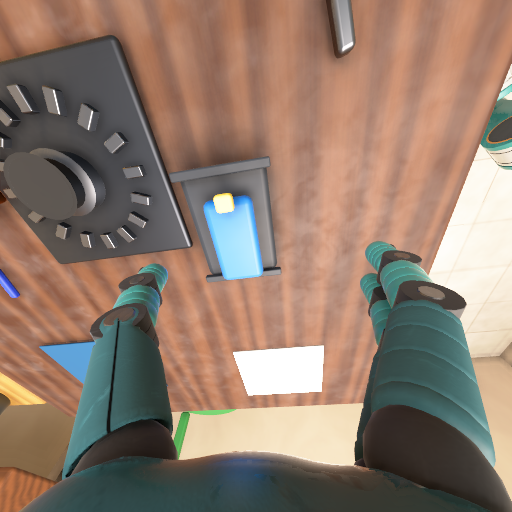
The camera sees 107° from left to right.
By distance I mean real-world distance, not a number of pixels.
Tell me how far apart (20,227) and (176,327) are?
284 millimetres

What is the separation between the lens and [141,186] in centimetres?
23.0

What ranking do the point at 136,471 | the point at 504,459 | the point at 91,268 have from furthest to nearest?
the point at 504,459 → the point at 91,268 → the point at 136,471

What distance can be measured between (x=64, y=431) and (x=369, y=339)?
7.288 ft

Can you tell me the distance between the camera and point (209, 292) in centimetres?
33.2

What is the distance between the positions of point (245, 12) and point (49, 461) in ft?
7.892

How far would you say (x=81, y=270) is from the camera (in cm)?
31.2

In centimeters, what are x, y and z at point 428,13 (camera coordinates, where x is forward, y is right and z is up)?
(16.3, 15.1, 21.2)

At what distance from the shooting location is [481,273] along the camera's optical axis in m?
1.164

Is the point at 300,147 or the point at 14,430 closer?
the point at 300,147

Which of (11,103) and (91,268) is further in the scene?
(91,268)

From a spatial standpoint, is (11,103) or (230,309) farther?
(230,309)

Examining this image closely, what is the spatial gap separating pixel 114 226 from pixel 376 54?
353 millimetres

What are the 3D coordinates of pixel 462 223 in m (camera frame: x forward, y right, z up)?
(1.002, 1.111, 0.175)

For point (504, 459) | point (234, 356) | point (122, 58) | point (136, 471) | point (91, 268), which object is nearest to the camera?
point (136, 471)

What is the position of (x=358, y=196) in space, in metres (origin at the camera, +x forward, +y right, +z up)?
(0.243, 0.134, 0.078)

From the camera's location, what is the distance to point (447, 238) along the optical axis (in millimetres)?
1048

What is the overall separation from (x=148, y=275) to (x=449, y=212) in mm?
361

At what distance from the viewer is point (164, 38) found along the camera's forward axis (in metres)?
0.174

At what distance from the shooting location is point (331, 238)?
0.274 meters

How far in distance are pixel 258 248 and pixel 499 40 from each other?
0.295 meters

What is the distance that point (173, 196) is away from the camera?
23.8cm

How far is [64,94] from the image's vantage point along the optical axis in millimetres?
186
